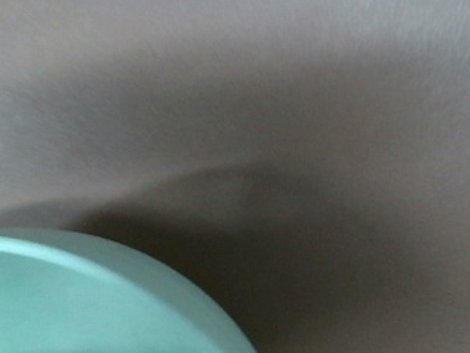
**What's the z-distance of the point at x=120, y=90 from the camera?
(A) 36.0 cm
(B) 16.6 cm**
B

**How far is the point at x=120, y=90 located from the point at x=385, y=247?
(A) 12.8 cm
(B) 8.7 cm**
B

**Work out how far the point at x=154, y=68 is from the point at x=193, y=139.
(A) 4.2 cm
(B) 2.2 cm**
B

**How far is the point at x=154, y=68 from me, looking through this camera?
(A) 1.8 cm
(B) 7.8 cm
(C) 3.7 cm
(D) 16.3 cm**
D

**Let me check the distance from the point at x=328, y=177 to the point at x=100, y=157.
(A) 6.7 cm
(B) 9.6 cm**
A

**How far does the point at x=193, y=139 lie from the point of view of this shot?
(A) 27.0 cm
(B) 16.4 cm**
B

